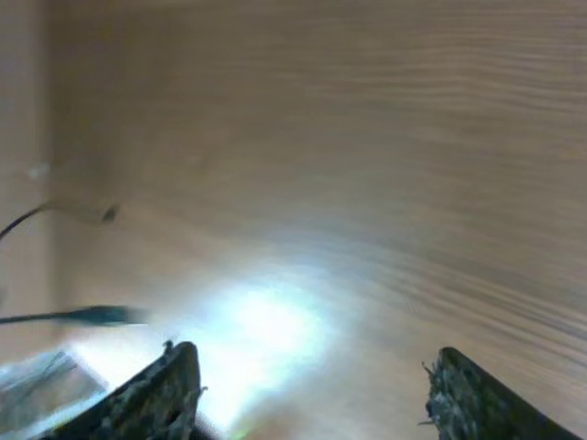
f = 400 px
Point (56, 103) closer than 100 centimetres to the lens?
yep
